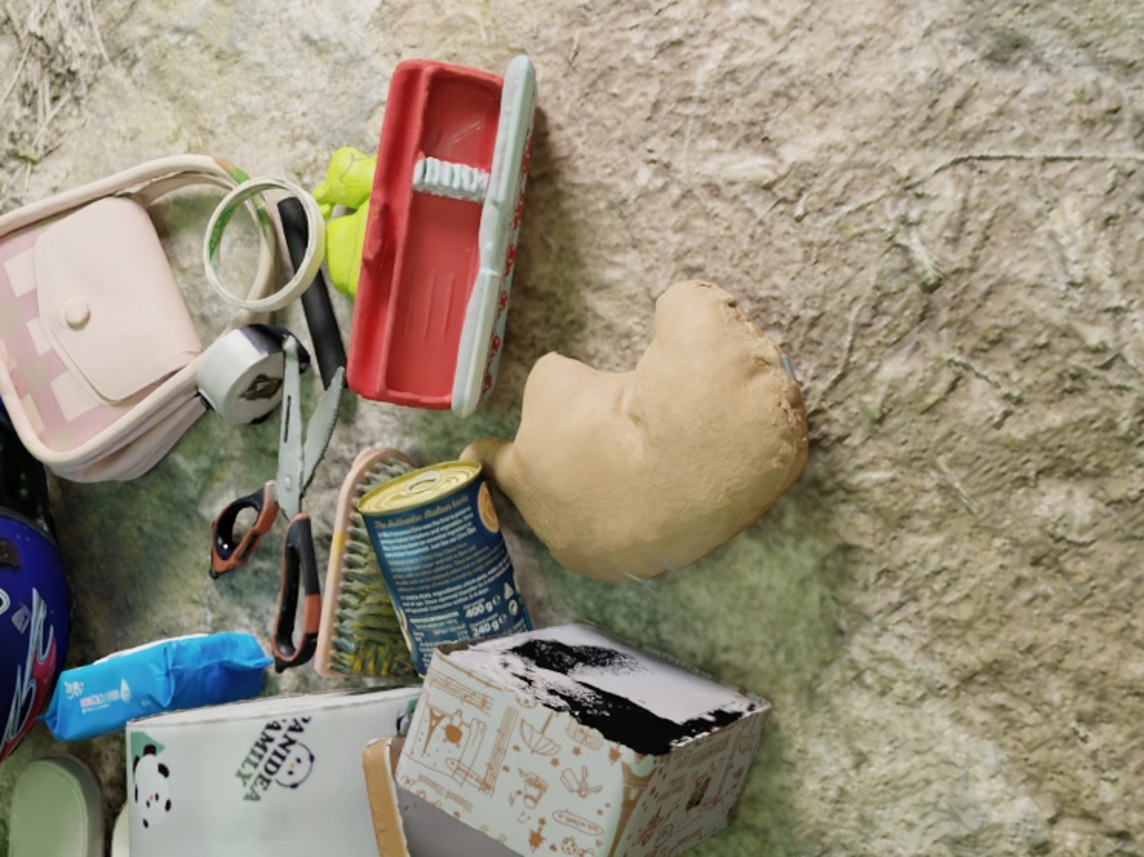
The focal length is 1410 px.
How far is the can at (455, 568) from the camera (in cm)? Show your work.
Opposite edges: (411, 470), (474, 640)
True size across the view ≈ 10.6 cm
Apparent size = sqrt((474 - 411)^2 + (640 - 470)^2) = 181 px
Depth = focal length * true size / apparent size = 1410 * 10.6 / 181 = 82.6 cm
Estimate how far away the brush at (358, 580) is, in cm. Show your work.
Opposite edges: (366, 448), (365, 678)
True size across the view ≈ 14.4 cm
Apparent size = sqrt((366 - 365)^2 + (678 - 448)^2) = 230 px
Depth = focal length * true size / apparent size = 1410 * 14.4 / 230 = 88.3 cm
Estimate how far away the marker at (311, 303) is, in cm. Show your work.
Opposite edges: (289, 198), (334, 373)
True size across the view ≈ 11.8 cm
Apparent size = sqrt((334 - 289)^2 + (373 - 198)^2) = 181 px
Depth = focal length * true size / apparent size = 1410 * 11.8 / 181 = 91.9 cm
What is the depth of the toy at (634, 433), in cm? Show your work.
Opposite edges: (535, 536), (764, 330)
True size across the view ≈ 17.0 cm
Apparent size = sqrt((764 - 535)^2 + (536 - 330)^2) = 308 px
Depth = focal length * true size / apparent size = 1410 * 17.0 / 308 = 77.8 cm
